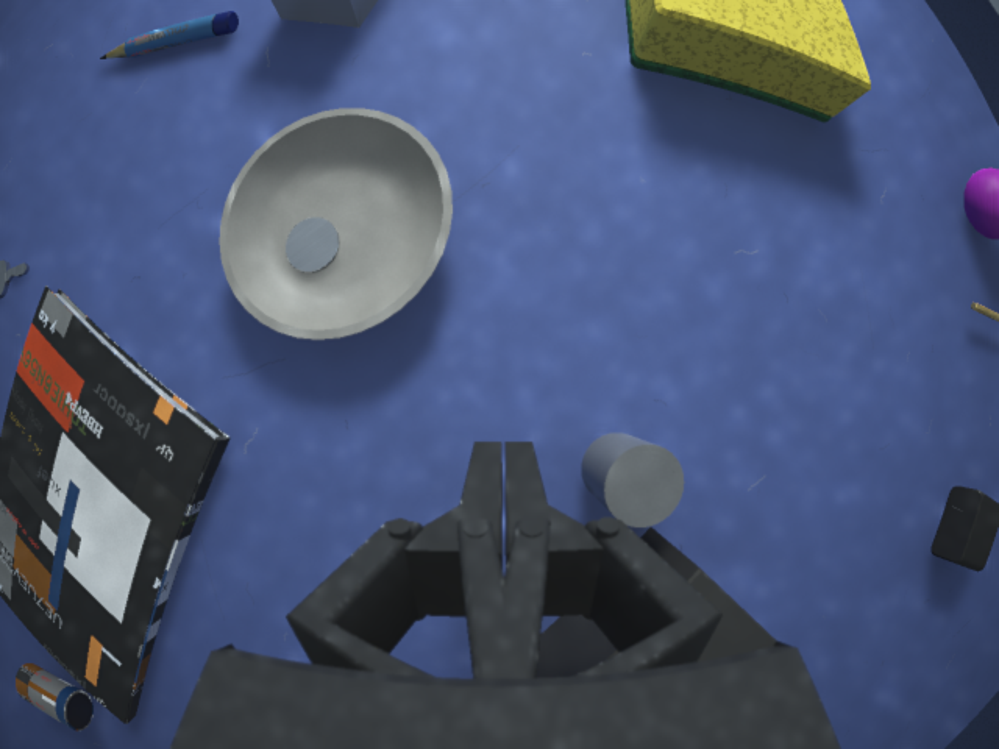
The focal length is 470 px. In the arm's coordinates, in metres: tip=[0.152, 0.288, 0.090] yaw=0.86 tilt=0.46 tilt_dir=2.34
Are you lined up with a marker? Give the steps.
Marker: at (177, 35)
Where the gripper would land: (498, 455)
Offset right in the image ≈ -0.154 m
Offset up in the image ≈ 0.192 m
Image right, in the arm's axes = (cos(yaw), sin(yaw)) = (cos(0.86), sin(0.86)) = (0.652, 0.758)
Image up, in the arm's axes = (-sin(yaw), cos(yaw)) = (-0.758, 0.652)
Move = offset right × image right + offset up × image up = -0.154 × (0.652, 0.758) + 0.192 × (-0.758, 0.652) = (-0.246, 0.008) m
New position = tip + move = (0.152, 0.288) + (-0.246, 0.008) = (-0.094, 0.296) m
Length of the move = √((-0.246)² + 0.008²) = 0.246 m
Lined up (within 0.02 m)? 0.246 ≥ 0.02, so no
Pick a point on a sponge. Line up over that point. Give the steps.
Sponge: at (754, 49)
Where the gripper would land: (498, 455)
Offset right in the image ≈ 0.099 m
Offset up in the image ≈ 0.153 m
Image right, in the arm's axes = (cos(yaw), sin(yaw)) = (cos(0.86), sin(0.86)) = (0.652, 0.758)
Image up, in the arm's axes = (-sin(yaw), cos(yaw)) = (-0.758, 0.652)
Move = offset right × image right + offset up × image up = 0.099 × (0.652, 0.758) + 0.153 × (-0.758, 0.652) = (-0.051, 0.175) m
New position = tip + move = (0.152, 0.288) + (-0.051, 0.175) = (0.101, 0.463) m
Length of the move = √((-0.051)² + 0.175²) = 0.182 m
Lined up to begin with (within 0.02 m)? 0.182 ≥ 0.02, so no
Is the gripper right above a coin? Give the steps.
Coin: at (312, 245)
Where the gripper would land: (498, 455)
Offset right in the image ≈ -0.065 m
Offset up in the image ≈ 0.074 m
Image right, in the arm's axes = (cos(yaw), sin(yaw)) = (cos(0.86), sin(0.86)) = (0.652, 0.758)
Image up, in the arm's axes = (-sin(yaw), cos(yaw)) = (-0.758, 0.652)
Move = offset right × image right + offset up × image up = -0.065 × (0.652, 0.758) + 0.074 × (-0.758, 0.652) = (-0.098, -0.001) m
New position = tip + move = (0.152, 0.288) + (-0.098, -0.001) = (0.054, 0.287) m
Length of the move = √((-0.098)² + (-0.001)²) = 0.098 m
Lined up (within 0.02 m)? 0.098 ≥ 0.02, so no
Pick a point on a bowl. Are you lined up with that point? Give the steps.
Bowl: at (367, 211)
Where the gripper would land: (498, 455)
Offset right in the image ≈ -0.046 m
Offset up in the image ≈ 0.086 m
Image right, in the arm's axes = (cos(yaw), sin(yaw)) = (cos(0.86), sin(0.86)) = (0.652, 0.758)
Image up, in the arm's axes = (-sin(yaw), cos(yaw)) = (-0.758, 0.652)
Move = offset right × image right + offset up × image up = -0.046 × (0.652, 0.758) + 0.086 × (-0.758, 0.652) = (-0.095, 0.021) m
New position = tip + move = (0.152, 0.288) + (-0.095, 0.021) = (0.057, 0.309) m
Length of the move = √((-0.095)² + 0.021²) = 0.097 m
Lined up (within 0.02 m)? 0.097 ≥ 0.02, so no
